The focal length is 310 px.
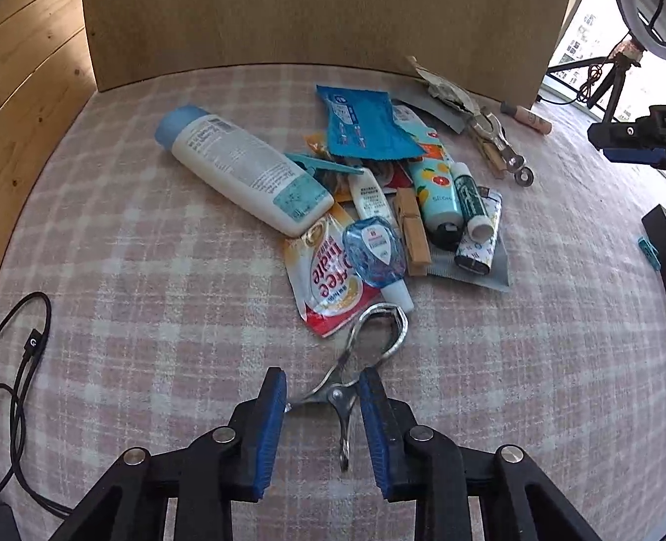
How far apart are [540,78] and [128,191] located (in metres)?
0.493

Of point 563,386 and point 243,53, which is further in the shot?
point 243,53

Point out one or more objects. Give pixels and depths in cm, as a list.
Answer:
- white lotion bottle [240,168]: 18.7 cm
- blue packet [364,125]: 22.9 cm
- metal clip [335,396]: 14.9 cm
- wooden clothespin [411,237]: 18.4 cm
- coffee sachet [323,277]: 17.6 cm

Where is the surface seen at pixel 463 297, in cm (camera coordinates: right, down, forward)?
(8.7, 1.7, 19.3)

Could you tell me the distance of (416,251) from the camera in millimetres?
179

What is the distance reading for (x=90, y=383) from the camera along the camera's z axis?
0.143m

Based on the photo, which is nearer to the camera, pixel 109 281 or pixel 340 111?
pixel 109 281

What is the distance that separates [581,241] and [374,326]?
0.248 meters

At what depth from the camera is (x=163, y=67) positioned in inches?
11.10

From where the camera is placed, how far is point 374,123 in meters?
0.232

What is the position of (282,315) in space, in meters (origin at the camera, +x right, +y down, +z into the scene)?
(-0.030, 0.026, 0.178)

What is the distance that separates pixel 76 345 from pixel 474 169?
0.355 metres

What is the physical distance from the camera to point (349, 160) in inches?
8.28

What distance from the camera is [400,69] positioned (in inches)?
12.18

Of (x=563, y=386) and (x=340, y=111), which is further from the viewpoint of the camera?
(x=340, y=111)

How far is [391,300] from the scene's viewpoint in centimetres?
17.2

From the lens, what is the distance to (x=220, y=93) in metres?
0.276

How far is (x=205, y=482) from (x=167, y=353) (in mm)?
123
